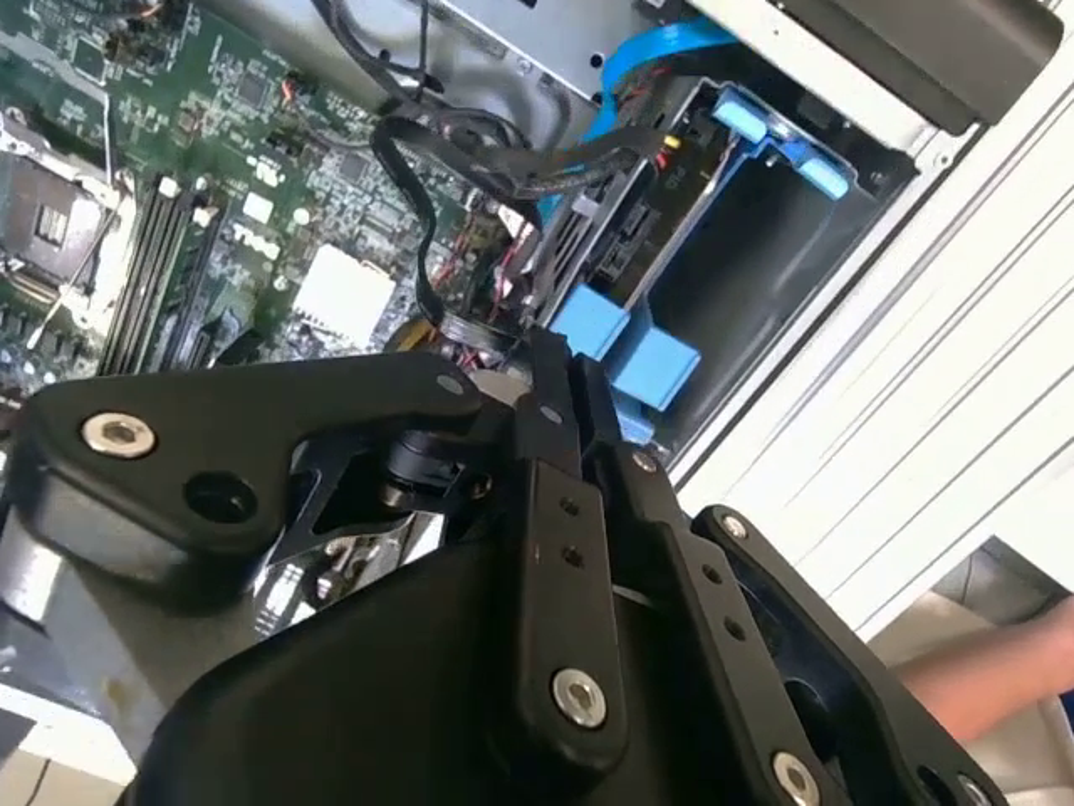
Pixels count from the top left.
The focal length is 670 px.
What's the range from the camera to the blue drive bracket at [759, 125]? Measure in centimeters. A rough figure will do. It's roughly 19 centimetres from the lens.
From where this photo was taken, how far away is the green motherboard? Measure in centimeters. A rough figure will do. That's 34 centimetres.
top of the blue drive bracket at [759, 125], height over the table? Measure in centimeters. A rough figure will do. Its top is 16 centimetres up.
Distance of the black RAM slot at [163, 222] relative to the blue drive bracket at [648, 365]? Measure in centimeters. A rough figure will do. That's roughly 27 centimetres.
